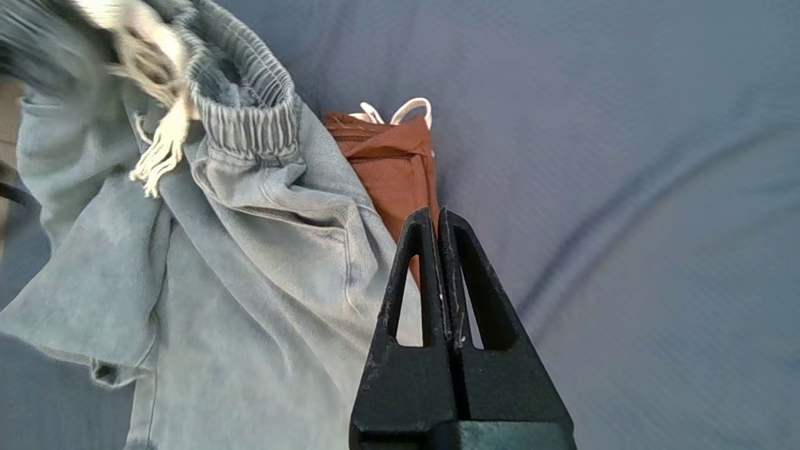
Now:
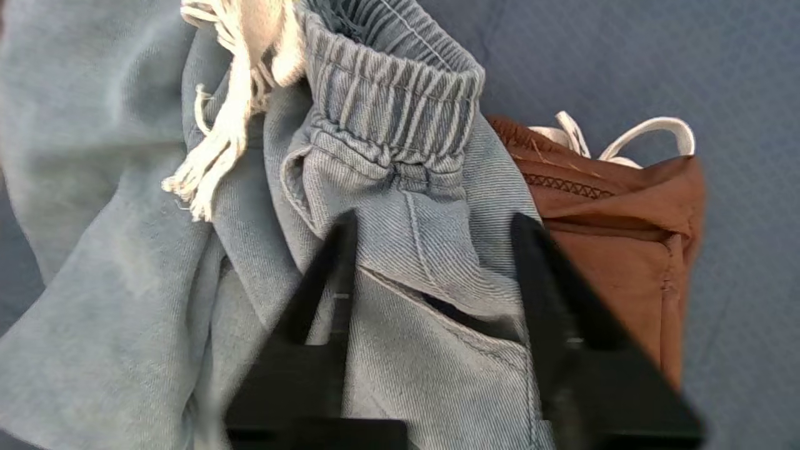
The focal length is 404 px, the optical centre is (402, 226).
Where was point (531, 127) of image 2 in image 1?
[348, 114]
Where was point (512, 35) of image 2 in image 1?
[339, 65]
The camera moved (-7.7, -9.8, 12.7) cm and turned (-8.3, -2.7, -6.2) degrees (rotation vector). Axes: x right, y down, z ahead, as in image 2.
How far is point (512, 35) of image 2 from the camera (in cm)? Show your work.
Match in image 1: (339, 65)
Lens distortion: small
Corrected for the turn = (339, 65) rotated by (8.3, 2.7, 6.2) degrees = (377, -12)
Shift in x = 377 - 512 = -135 px
Pixels from centre = 377 - 402 = -25 px
Depth = (focal length · move right - pixels from centre · move ahead) / shift = (404 · (-7.7) - (-25) · 12.7) / (-135) = (-3110.8 - (-317.5)) / (-135) = -2793.3 / (-135) = 20.7 cm
